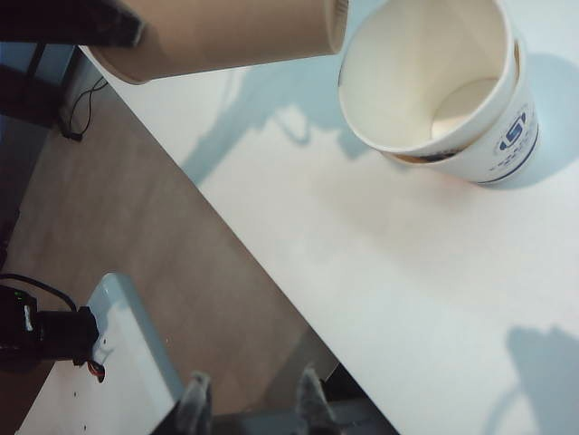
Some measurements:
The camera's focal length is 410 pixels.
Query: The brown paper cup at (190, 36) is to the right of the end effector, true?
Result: no
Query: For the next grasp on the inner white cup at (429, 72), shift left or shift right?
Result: right
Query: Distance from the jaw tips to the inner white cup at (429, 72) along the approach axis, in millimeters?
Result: approx. 154 mm
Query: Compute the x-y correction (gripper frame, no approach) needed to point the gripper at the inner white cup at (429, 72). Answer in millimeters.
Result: 73 mm right, 35 mm up
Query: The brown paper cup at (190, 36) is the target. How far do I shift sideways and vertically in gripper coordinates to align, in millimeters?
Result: 32 mm left, 58 mm up
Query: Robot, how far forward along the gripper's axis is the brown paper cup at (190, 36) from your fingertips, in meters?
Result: approx. 0.103 m
